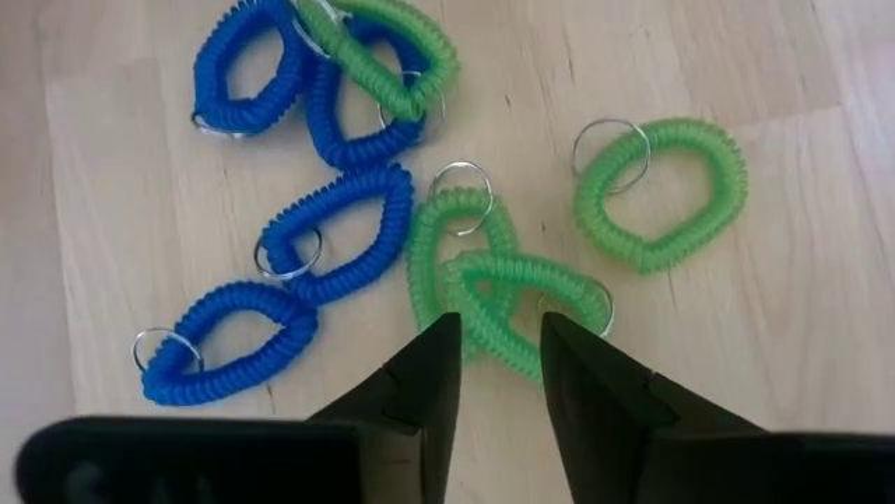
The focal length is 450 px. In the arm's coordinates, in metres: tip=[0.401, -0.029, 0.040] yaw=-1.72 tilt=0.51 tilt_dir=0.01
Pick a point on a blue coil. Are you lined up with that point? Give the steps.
Blue coil: pixel (368, 151)
Where the gripper would land: (493, 333)
Gap right in the picture ~ -0.041 m
Gap up in the picture ~ 0.062 m
Picture right, in the arm's axes = (cos(yaw), sin(yaw)) = (cos(-1.72), sin(-1.72)) = (-0.149, -0.989)
Picture up, in the arm's axes = (-sin(yaw), cos(yaw)) = (0.989, -0.149)
Move = gap right * picture right + gap up * picture up = -0.041 * (-0.149, -0.989) + 0.062 * (0.989, -0.149) = (0.067, 0.031) m
New position = tip + move = (0.401, -0.029) + (0.067, 0.031) = (0.468, 0.002) m
Distance to move = sqrt(0.067**2 + 0.031**2) = 0.074 m
Lined up (within 0.02 m)? 0.074 >= 0.02, so no
